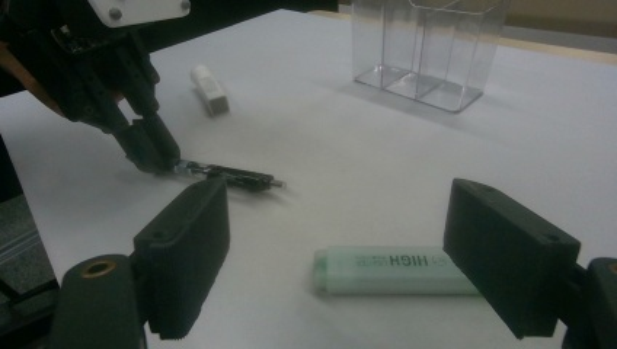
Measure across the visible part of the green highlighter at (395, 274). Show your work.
True span ≈ 2.3 cm
Endpoints: (395, 247), (395, 294)
Span in pixels = 294 − 247 = 47 px
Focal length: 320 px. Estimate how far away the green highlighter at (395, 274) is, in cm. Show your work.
Depth = focal length × true span ÷ span in pixels = 320 × 2.3 ÷ 47 = 15.7 cm
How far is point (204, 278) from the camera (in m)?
0.076
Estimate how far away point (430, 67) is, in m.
0.284
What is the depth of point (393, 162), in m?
0.247
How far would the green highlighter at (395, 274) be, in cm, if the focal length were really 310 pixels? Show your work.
Depth = focal length × true span ÷ span in pixels = 310 × 2.3 ÷ 47 = 15.2 cm
